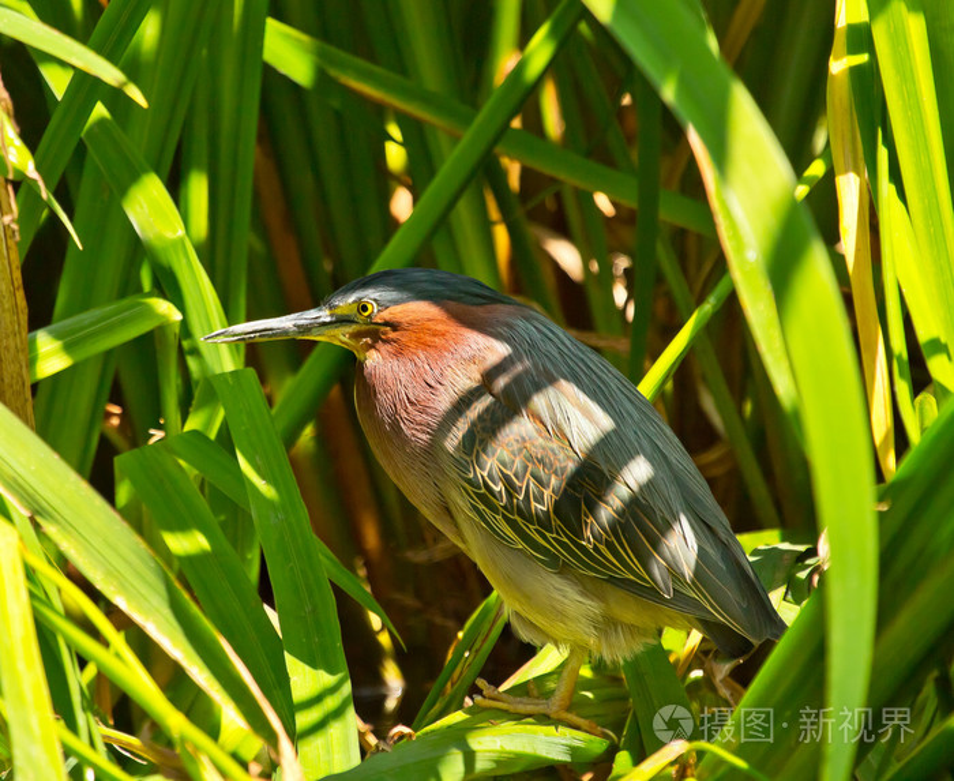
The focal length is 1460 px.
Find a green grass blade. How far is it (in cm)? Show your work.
Location: (461, 117)
Edges: (269, 40), (710, 224)
Size in pixels = √((710 − 269)² + (224 − 40)²) = 478 px
True size ≈ 23.2 cm
Distance from the camera = focal length × true size / size in pixels = 1460 × 23.2 / 478 = 70.9 cm
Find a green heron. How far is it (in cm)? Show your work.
Location: (537, 469)
Edges: (345, 285), (742, 653)
Size in pixels = √((742 − 345)² + (653 − 285)²) = 541 px
True size ≈ 24.4 cm
Distance from the camera = focal length × true size / size in pixels = 1460 × 24.4 / 541 = 65.8 cm
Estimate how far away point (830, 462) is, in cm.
40.0
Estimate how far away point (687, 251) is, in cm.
86.6
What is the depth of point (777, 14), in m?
0.80
